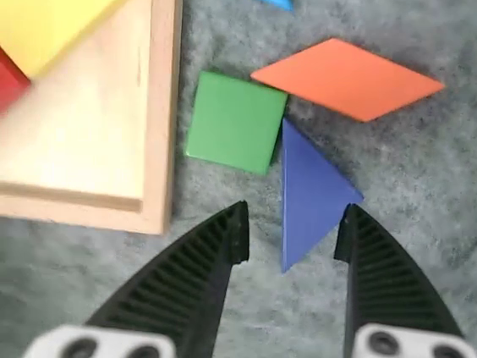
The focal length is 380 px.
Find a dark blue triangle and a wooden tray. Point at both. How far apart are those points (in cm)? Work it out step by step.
Dark blue triangle: at (309, 181), depth ≈ 15.8 cm
Wooden tray: at (167, 79), depth ≈ 15.3 cm
Gap across the image ≈ 7.1 cm
Depth gap = 15.8 − 15.3 = 0.5 cm
Straight-line distance = √(gap across the image² + depth gap²) = √(7.1² + 0.5²) = 7.1 cm
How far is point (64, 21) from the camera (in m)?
0.15
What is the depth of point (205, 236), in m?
0.11
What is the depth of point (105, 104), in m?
0.17
